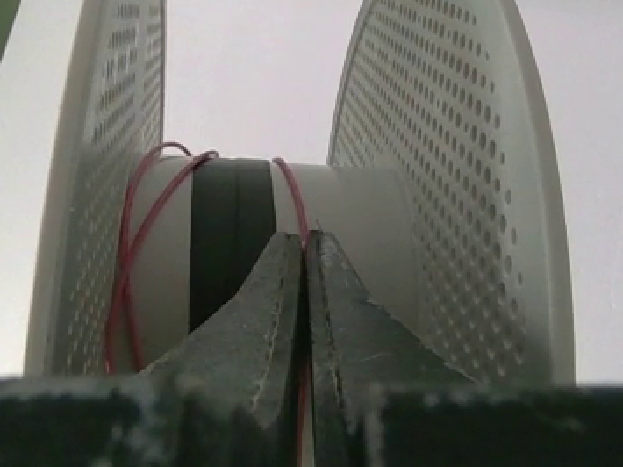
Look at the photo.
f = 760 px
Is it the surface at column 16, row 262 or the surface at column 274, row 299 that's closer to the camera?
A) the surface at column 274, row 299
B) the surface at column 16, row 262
A) the surface at column 274, row 299
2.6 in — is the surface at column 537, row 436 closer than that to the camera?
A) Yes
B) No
A) Yes
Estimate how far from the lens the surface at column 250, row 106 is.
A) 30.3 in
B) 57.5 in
A) 30.3 in
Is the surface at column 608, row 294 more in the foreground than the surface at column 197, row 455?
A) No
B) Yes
A) No
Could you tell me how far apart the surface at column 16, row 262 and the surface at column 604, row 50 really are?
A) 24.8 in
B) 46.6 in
A) 24.8 in
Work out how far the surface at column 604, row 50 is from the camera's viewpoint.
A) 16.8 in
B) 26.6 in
B) 26.6 in
